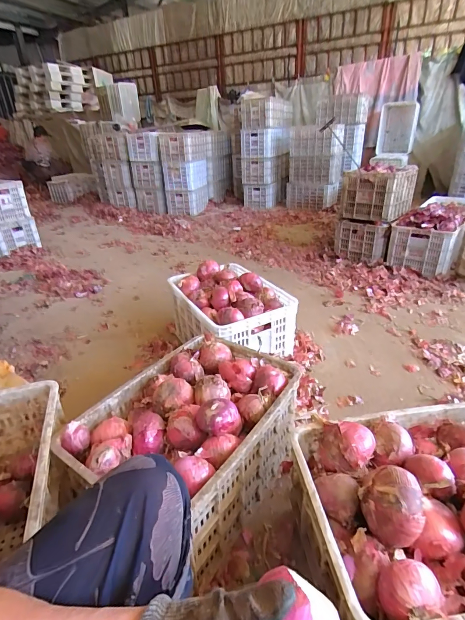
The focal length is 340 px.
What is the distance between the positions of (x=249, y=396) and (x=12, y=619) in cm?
59.0

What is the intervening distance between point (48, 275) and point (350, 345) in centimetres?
194.3

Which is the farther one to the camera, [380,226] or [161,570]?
[380,226]

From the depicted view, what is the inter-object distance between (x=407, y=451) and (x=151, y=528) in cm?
52.7

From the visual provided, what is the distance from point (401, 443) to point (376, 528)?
0.18 metres

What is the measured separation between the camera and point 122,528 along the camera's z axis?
0.37m

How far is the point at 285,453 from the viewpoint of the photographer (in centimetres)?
95.7

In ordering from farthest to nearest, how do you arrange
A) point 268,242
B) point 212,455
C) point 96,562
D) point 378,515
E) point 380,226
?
point 268,242
point 380,226
point 212,455
point 378,515
point 96,562

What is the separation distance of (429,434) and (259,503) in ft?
1.44

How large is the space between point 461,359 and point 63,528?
144.6cm

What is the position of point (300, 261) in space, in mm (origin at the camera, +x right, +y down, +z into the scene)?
(478, -337, 2342)

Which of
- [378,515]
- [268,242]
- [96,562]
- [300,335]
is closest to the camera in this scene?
[96,562]

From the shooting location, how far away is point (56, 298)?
78.38 inches

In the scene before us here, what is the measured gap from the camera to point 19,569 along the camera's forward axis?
349mm

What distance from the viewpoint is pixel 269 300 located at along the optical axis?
4.214 feet

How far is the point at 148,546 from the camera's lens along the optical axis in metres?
0.38

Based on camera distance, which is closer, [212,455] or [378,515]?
[378,515]

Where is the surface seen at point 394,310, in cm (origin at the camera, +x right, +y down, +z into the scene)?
(82.3, 0.4, 170.8)

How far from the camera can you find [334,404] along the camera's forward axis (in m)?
1.17

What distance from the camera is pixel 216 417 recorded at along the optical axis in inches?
27.62

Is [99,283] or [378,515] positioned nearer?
[378,515]

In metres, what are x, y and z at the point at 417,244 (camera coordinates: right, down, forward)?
(1.099, -0.390, 1.991)

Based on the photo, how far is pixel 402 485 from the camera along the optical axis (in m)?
0.56
